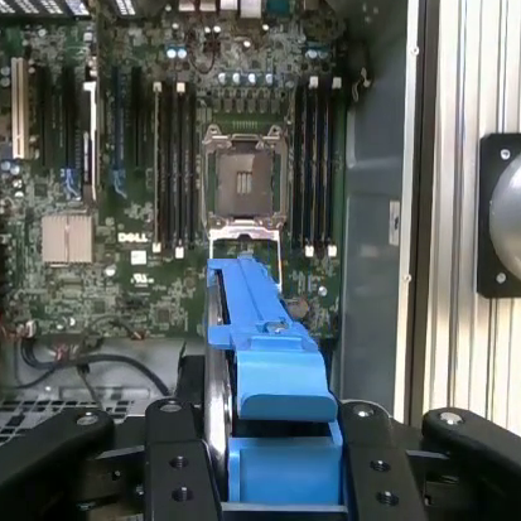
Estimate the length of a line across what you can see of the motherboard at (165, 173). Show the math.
True size ≈ 29.8 cm
Edge pixels: (163, 11), (167, 336)
Apparent size = √((167 - 163)² + (336 - 11)²) = 325 px
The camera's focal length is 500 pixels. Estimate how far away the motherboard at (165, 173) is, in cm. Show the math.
Distance = focal length × true size / apparent size = 500 × 29.8 / 325 = 45.8 cm
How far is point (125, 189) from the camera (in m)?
0.459
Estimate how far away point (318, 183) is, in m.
0.463
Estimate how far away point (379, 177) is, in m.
0.380
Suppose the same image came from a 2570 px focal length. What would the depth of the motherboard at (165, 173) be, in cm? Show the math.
Distance = focal length × true size / apparent size = 2570 × 29.8 / 325 = 235.6 cm
